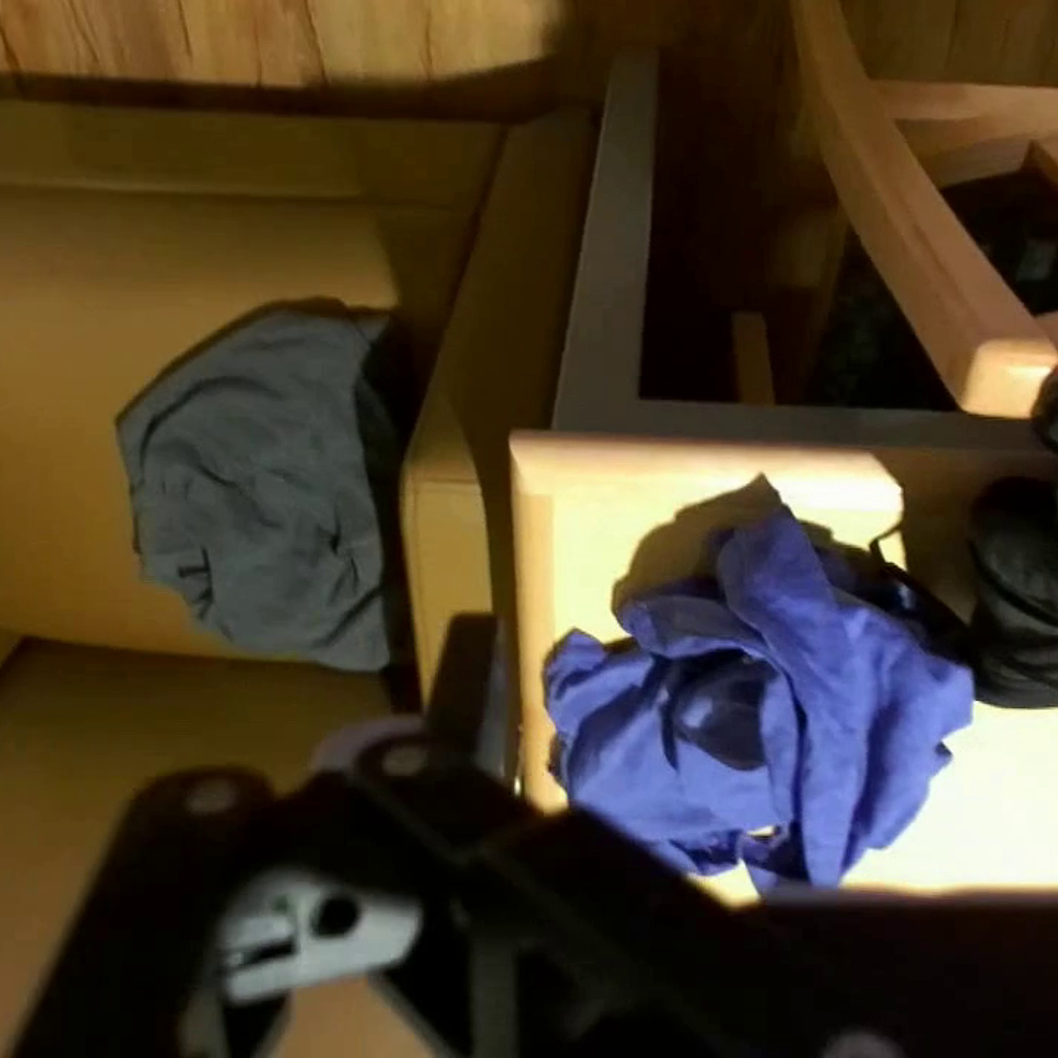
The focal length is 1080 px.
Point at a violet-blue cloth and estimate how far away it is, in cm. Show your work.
Location: (719, 717)
Edge pixels: (668, 586), (855, 862)
Apparent size = √((855 - 668)² + (862 - 586)²) = 333 px
Real size ≈ 16.7 cm
Depth = focal length · real size / apparent size = 1080 · 16.7 / 333 = 54.2 cm
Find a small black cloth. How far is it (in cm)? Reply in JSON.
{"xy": [262, 443], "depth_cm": 86.4}
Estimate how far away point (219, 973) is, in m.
0.087
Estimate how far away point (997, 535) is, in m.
0.462
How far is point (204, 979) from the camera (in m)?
0.085
